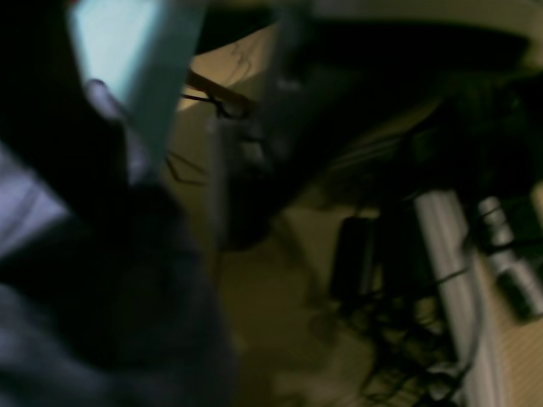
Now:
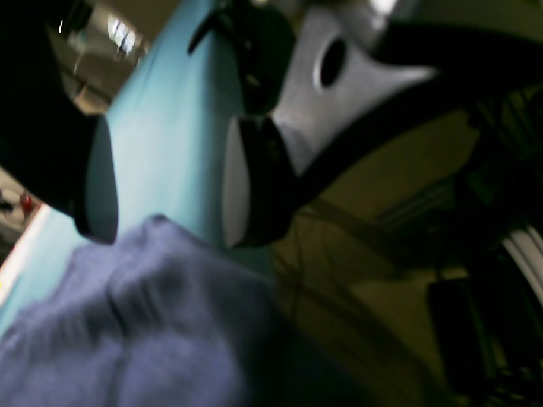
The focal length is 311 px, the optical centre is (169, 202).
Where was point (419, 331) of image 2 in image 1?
[322, 252]
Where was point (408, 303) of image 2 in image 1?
[323, 230]
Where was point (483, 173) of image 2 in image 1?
[432, 134]
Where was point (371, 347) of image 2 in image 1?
[282, 257]
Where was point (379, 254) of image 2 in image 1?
[317, 188]
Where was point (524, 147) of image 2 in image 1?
[478, 119]
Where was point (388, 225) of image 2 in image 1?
[335, 165]
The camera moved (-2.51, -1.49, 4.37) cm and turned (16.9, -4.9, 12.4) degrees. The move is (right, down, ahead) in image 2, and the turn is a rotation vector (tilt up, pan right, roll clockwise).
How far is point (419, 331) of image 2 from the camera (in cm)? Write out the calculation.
In image 1: (322, 252)
Lens distortion: too large to triangulate
Depth by eye ≈ 69.6 cm
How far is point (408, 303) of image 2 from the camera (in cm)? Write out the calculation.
In image 1: (323, 230)
Lens distortion: too large to triangulate
Depth by eye ≈ 74.0 cm
